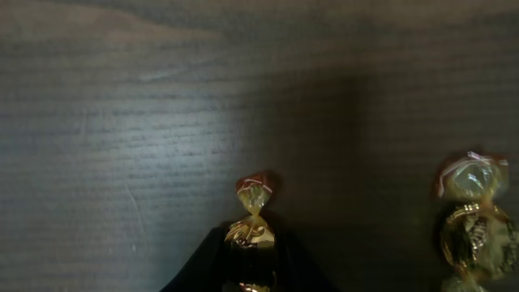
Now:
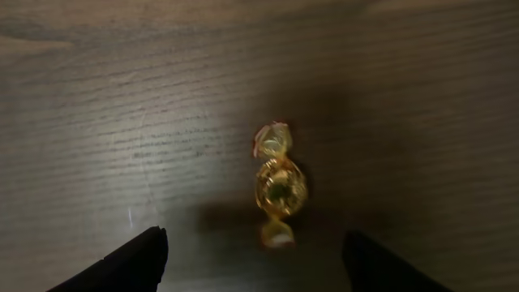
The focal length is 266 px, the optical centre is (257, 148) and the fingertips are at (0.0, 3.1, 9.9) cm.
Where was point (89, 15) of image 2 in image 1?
[247, 0]
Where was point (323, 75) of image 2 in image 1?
out of view
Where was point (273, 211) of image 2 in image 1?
[473, 270]
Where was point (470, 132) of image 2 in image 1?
out of view
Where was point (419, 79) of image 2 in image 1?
out of view
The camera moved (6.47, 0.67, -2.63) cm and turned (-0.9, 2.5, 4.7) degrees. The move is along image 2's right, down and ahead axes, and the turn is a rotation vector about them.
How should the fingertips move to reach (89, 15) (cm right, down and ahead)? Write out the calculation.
In image 1: (247, 0)
Lens distortion: small
Corrected for the turn = (247, 0) rotated by (0.9, -2.5, -4.7) degrees = (223, -4)
Disparity in x = 223 - 89 = 134 px
Pixels from centre = 223 - 257 = -34 px
Depth = (focal length * move right - pixels from centre * move ahead) / disparity = (266 * 6.47 - (-34) * (-2.63)) / 134 = (1721.02 - 89.42) / 134 = 1631.6 / 134 = 12.2 cm
Right of the camera = (x - centre x) * depth / focal length = (89 - 257) * 12.2 / 266 = -7.7 cm
Down from the camera = (y - centre y) * depth / focal length = (15 - 148) * 12.2 / 266 = -6.1 cm
From the fingertips = (right, down, depth) - fingertips = (-7.7, -6.1, 12.2) - (0.0, 3.1, 9.9) = (-7.7, -9.2, 2.3) cm
Between the fingers? no
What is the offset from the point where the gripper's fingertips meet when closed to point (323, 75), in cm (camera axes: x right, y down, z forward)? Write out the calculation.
In image 1: out of view, so can't triangulate
Depth: about 12.5 cm
Right of the camera = (x - centre x) * depth / focal length = (323 - 257) * 12.5 / 266 = 3.1 cm
Down from the camera = (y - centre y) * depth / focal length = (75 - 148) * 12.5 / 266 = -3.4 cm
From the fingertips = (right, down, depth) - fingertips = (3.1, -3.4, 12.5) - (0.0, 3.1, 9.9) = (3.1, -6.5, 2.6) cm
Between the fingers? no
